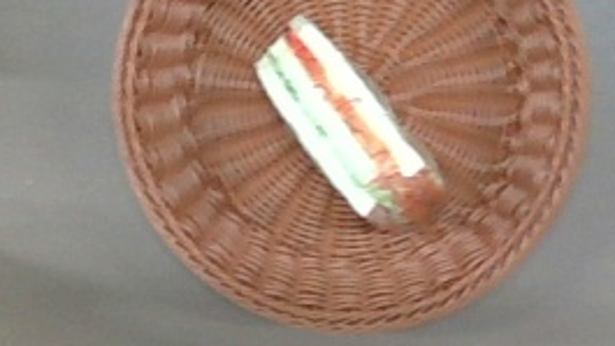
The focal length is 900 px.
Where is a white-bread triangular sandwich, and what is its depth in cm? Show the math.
Position in the image: (349, 119)
Edges: (312, 157), (381, 102)
Size in the image = sqrt((381 - 312)**2 + (157 - 102)**2) = 88 px
True size ~ 5.1 cm
Distance from the camera = focal length * true size / size in the image = 900 * 5.1 / 88 = 52.2 cm
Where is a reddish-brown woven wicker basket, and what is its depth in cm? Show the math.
Position in the image: (184, 177)
Edges: (114, 90), (588, 90)
Size in the image = 588 - 114 = 474 px
True size ~ 29.2 cm
Distance from the camera = focal length * true size / size in the image = 900 * 29.2 / 474 = 55.4 cm
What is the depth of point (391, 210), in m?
0.501
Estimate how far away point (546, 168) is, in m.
0.567
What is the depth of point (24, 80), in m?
0.610
